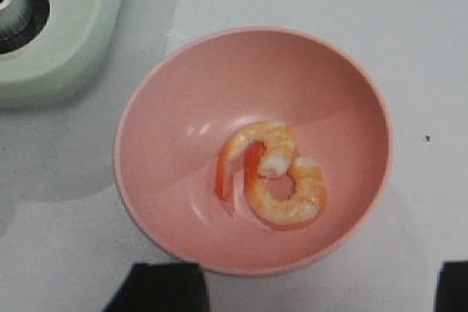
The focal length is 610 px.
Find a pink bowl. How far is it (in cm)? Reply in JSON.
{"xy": [234, 78], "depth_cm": 34.2}
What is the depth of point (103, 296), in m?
0.322
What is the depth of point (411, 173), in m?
0.353
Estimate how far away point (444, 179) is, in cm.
35.1
